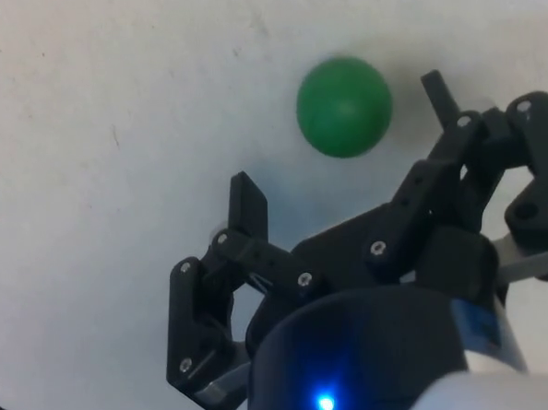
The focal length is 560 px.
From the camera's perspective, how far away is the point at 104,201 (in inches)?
12.99

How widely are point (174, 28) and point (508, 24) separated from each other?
0.481ft

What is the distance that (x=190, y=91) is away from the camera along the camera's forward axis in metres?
0.277

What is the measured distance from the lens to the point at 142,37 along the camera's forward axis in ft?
0.850

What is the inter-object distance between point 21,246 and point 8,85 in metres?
0.122

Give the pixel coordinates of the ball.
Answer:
(345,106)

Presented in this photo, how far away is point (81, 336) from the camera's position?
0.427 meters

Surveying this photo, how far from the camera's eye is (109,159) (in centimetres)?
30.8

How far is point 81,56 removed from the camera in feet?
0.878

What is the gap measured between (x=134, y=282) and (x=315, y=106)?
0.203 metres

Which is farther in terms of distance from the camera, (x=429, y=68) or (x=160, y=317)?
(x=160, y=317)

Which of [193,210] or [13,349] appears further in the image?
[13,349]

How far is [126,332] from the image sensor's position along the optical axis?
42.0 centimetres

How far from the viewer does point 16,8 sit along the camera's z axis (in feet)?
0.831

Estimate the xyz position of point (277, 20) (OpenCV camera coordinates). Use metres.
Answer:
(0.001, -0.082, 0.251)

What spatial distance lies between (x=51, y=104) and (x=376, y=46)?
0.164 m

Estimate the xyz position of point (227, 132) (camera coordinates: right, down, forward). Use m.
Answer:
(-0.024, -0.038, 0.292)

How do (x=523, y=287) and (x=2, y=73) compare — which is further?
(x=523, y=287)
